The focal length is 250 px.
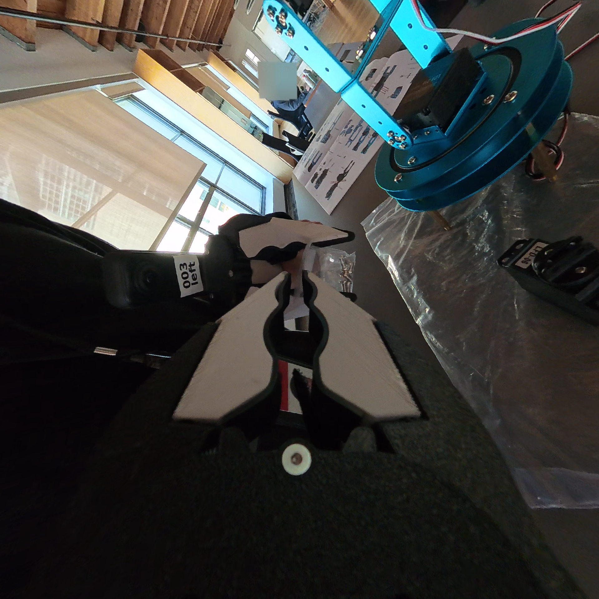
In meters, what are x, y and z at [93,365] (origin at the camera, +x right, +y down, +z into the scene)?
(-0.181, 0.058, 0.221)

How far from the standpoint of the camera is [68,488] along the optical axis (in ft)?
0.588

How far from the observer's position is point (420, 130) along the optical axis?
180 mm

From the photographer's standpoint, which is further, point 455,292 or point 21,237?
point 21,237

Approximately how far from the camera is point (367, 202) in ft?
1.189

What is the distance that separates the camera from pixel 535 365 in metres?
0.145

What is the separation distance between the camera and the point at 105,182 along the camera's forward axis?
2182 millimetres

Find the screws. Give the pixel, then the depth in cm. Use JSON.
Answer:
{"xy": [345, 268], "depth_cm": 17.7}

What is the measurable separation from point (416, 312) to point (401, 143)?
0.137 meters

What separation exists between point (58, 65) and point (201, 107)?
1.793 metres

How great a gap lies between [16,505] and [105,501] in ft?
0.650

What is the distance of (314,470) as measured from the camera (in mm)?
50

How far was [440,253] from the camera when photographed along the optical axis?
22.7 cm

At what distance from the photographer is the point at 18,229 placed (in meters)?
0.228

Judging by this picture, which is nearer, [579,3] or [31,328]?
[579,3]

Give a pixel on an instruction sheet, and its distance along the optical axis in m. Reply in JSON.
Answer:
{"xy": [339, 145], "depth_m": 0.527}

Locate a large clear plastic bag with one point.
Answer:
[486, 308]

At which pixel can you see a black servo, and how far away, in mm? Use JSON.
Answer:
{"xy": [557, 275], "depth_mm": 112}

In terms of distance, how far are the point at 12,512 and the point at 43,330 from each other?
122mm

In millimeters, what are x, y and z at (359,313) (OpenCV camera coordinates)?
(24, 5, 100)

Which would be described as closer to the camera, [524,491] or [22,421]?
[524,491]
